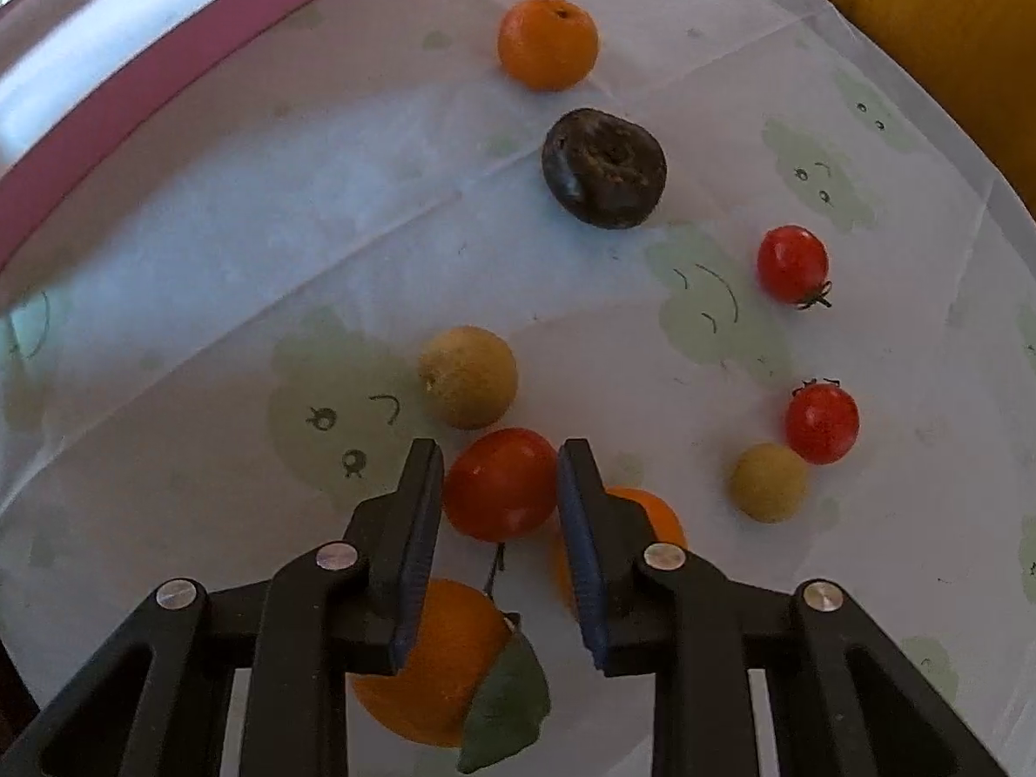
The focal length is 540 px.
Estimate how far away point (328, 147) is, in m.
0.18
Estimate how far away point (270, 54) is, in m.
0.20
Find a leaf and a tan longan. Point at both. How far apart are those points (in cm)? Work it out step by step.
Leaf: at (506, 709), depth ≈ 8.4 cm
Tan longan: at (469, 377), depth ≈ 12.9 cm
Offset across the image ≈ 6.3 cm
Depth offset = 12.9 − 8.4 = 4.5 cm
Straight-line distance = √(offset across the image² + depth offset²) = √(6.3² + 4.5²) = 7.7 cm
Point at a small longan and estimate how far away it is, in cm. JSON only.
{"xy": [770, 482], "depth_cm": 13.3}
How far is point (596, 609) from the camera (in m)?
0.07
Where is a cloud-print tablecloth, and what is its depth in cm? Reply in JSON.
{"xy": [816, 158], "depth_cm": 21.2}
